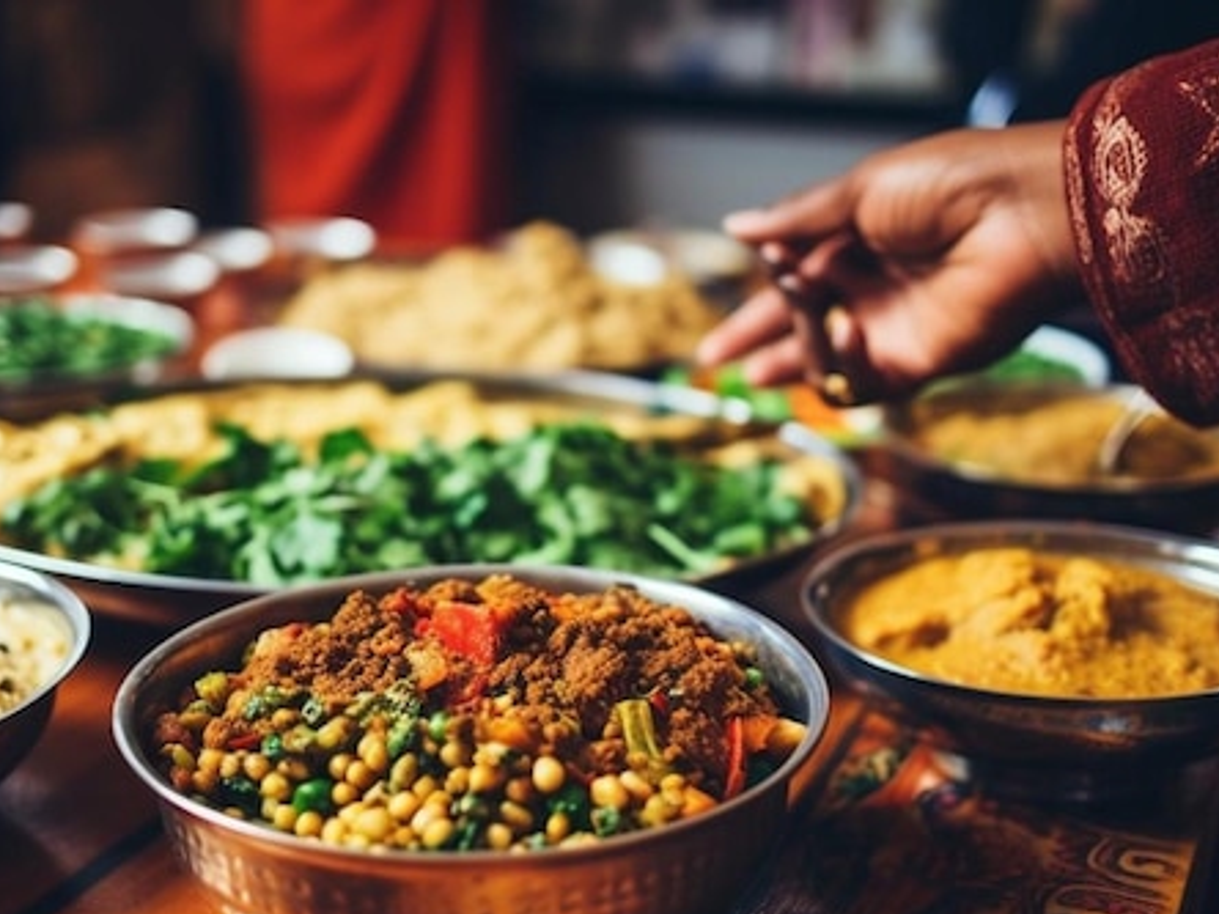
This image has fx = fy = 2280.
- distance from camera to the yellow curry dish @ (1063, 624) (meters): 0.750
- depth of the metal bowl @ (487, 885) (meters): 0.608
